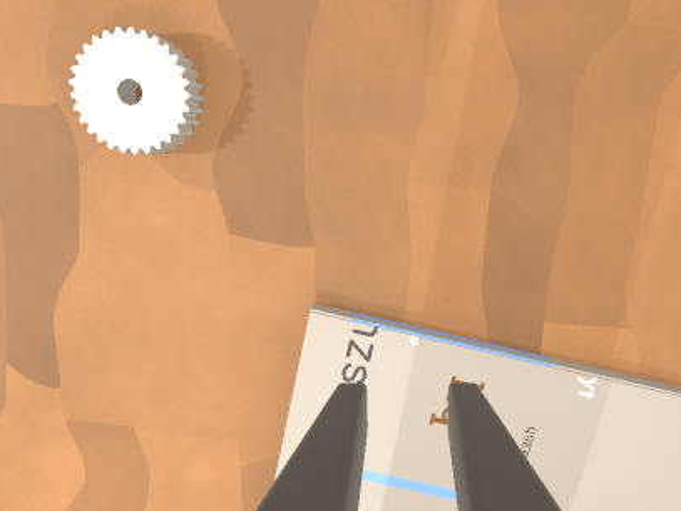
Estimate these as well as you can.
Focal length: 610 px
1. How far would I have to move to get from pixel x=322, y=141 to pixel x=484, y=148 in a straight line, in cm? A rough figure will do. Reply in plain English.
Pixel x=484, y=148 lies at a distance from pixel x=322, y=141 of about 6 cm.
2. Estimate, in the real 3D scene, the distance from the gear at x=117, y=91 to the book at x=568, y=421. Measure in cm. A rough figure will do. Reply in plain English.
The distance separating the gear at x=117, y=91 and the book at x=568, y=421 is roughly 20 cm.
3. Is the camera more than 35 cm away from the book at x=568, y=421?
nope
4. Estimate the camera's range to the gear at x=117, y=91. Measure in cm. A rough figure will do. Reply in plain English.
Seen from the camera, the gear at x=117, y=91 lies at a depth of 21 cm.
5. Pixel x=465, y=227 is how far from the camera, in cm? A rough figure will do. Reply in plain English.
Pixel x=465, y=227 is at a depth of 23 cm.
6. Along the optical axis, what's the offset from pixel x=527, y=72 to pixel x=34, y=468, in cm? A rough figure will do. Reply in plain English.
The distance from the camera to pixel x=34, y=468 exceeds that to pixel x=527, y=72 by 4 cm.
7. Is pixel x=651, y=397 in excess of 10 cm from the lens?
yep
8. What's the depth to pixel x=322, y=141, in cm? A rough figure will do. Reply in plain English.
In camera coordinates, pixel x=322, y=141 has a depth of 22 cm.
